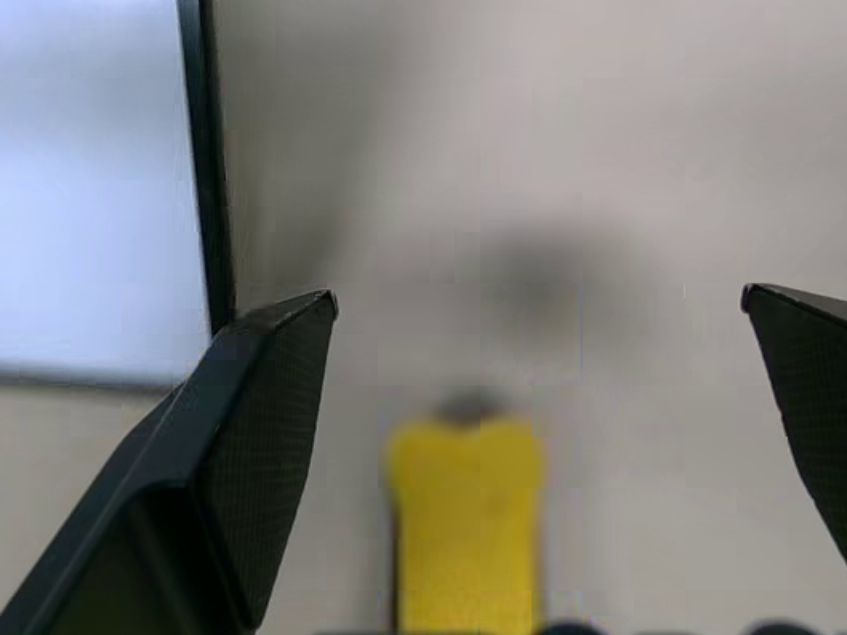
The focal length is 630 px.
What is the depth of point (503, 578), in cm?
14.3
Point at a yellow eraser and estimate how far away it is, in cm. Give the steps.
Position in the image: (468, 482)
Opposite edges: (397, 530), (537, 530)
Size in the image = 537 - 397 = 140 px
Actual size ≈ 3.2 cm
Depth = focal length × actual size / size in the image = 630 × 3.2 / 140 = 14.4 cm
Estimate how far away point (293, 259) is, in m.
0.148
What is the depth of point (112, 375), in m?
0.152
